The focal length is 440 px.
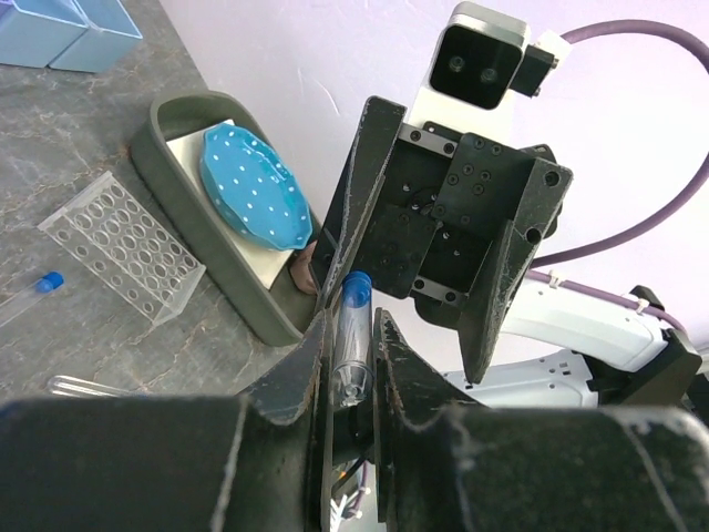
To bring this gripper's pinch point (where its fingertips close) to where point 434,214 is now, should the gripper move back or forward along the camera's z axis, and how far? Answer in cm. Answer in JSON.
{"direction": "forward", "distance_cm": 9.1}

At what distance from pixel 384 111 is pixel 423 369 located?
0.17 meters

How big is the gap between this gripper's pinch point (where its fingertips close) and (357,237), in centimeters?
5.5

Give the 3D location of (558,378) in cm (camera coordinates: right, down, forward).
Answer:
(20.9, 11.7, 45.6)

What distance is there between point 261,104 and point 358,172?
0.61m

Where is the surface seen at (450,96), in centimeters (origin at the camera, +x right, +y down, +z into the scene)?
(5.1, -9.7, 24.7)

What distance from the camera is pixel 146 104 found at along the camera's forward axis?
55.7 cm

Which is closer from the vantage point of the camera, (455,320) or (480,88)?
(480,88)

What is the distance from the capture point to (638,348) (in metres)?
0.40

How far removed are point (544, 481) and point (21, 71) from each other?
54.4 cm

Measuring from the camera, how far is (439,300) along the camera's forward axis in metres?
0.26

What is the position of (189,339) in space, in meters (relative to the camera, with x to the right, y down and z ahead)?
(-0.178, 0.075, 0.450)

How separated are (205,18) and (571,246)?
72.1 centimetres

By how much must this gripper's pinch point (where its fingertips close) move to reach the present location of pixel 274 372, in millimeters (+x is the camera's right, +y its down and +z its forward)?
(-17, 4, -56)

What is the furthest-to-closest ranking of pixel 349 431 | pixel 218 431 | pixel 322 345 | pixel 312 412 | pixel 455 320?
pixel 349 431 → pixel 455 320 → pixel 322 345 → pixel 312 412 → pixel 218 431

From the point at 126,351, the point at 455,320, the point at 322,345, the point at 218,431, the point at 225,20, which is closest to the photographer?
the point at 218,431

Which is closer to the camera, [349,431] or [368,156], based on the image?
[368,156]

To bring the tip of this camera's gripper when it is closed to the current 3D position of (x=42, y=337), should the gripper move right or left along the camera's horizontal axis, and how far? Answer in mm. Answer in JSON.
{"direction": "left", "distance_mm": 238}

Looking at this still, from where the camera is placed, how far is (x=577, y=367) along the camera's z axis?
45.7cm

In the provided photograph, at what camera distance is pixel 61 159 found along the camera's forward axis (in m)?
0.41

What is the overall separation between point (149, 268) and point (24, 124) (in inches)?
6.61

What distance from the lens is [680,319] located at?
2.337 ft

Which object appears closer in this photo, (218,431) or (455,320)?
(218,431)

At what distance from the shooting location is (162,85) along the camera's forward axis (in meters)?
0.60

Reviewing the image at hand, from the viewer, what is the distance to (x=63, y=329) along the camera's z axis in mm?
340

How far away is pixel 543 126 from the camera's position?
0.67 m

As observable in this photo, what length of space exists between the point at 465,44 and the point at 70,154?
389 mm
